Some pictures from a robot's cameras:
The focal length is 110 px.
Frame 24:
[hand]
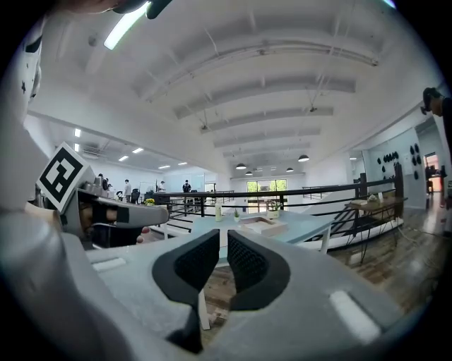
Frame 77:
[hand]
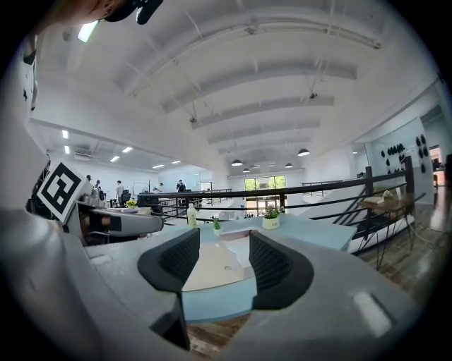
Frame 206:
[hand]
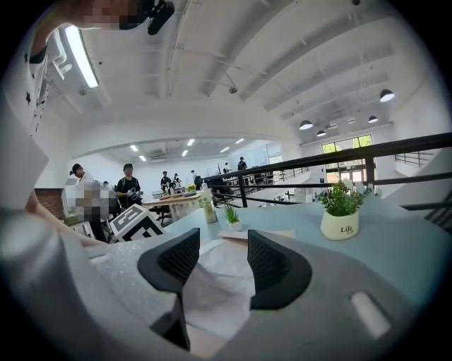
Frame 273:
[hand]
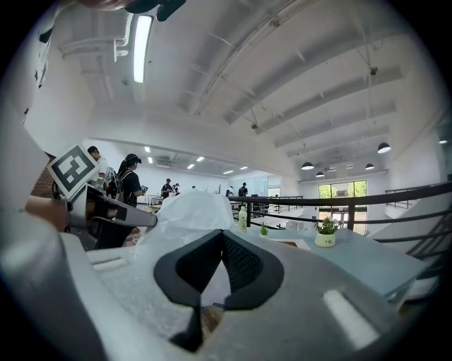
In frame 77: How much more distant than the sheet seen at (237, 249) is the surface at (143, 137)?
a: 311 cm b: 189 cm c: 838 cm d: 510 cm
b
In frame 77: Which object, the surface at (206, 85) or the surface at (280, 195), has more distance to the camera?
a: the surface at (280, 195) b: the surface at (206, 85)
b
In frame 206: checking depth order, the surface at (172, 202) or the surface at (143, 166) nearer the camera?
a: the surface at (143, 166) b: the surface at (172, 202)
b
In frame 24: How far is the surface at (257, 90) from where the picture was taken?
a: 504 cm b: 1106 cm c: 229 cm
c
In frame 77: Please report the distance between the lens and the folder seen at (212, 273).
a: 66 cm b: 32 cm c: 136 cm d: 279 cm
b
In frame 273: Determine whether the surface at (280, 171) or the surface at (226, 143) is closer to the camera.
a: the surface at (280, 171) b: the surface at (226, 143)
b
